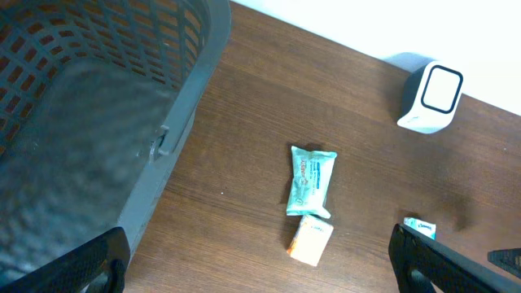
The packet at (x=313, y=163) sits 40.7 cm from the gripper's fingertips.
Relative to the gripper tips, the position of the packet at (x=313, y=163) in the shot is higher.
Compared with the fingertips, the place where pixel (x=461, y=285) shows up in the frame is lower.
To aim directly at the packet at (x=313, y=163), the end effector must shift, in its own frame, down.
